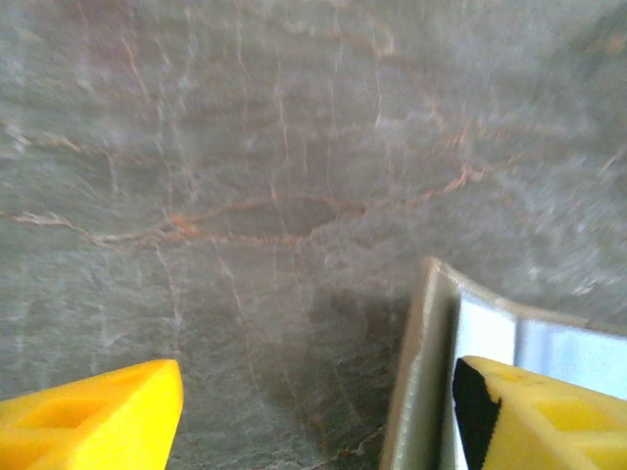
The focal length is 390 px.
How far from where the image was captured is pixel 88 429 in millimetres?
62

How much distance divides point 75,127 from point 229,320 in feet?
0.275

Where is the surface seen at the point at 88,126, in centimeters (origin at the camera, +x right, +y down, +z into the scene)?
(-7.5, -3.7, 13.1)

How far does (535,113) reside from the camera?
0.195 metres

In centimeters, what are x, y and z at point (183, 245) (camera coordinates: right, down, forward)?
(-4.2, 0.3, 13.1)

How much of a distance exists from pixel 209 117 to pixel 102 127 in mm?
37

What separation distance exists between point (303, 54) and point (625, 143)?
184mm

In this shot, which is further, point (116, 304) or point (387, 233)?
point (387, 233)

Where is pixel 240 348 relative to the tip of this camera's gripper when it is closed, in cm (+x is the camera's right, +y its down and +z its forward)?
(-2.4, 0.3, 3.5)

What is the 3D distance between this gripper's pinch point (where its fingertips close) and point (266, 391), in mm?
41

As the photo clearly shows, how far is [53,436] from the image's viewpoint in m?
0.060

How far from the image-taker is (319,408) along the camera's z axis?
0.131 m

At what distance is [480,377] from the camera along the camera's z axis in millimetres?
78

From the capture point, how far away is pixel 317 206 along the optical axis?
0.486 ft

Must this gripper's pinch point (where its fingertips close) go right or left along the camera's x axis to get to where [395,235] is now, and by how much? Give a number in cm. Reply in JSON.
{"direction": "right", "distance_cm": 3.4}

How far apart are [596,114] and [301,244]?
186mm

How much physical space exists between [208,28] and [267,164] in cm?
6.2

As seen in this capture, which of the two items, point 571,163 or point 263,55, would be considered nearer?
point 263,55

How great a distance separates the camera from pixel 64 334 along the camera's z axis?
11.5 centimetres

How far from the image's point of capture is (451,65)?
186 millimetres

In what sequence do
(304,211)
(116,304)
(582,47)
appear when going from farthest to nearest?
(582,47), (304,211), (116,304)

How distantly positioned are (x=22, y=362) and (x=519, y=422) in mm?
127

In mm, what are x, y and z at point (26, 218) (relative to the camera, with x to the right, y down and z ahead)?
(-88, -5, 119)

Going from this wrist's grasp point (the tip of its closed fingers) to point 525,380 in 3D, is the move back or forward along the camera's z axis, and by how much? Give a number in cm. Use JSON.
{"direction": "back", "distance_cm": 1.8}

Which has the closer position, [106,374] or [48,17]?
[106,374]

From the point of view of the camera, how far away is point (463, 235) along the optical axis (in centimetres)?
16.4

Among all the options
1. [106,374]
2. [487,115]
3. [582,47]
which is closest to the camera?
[106,374]
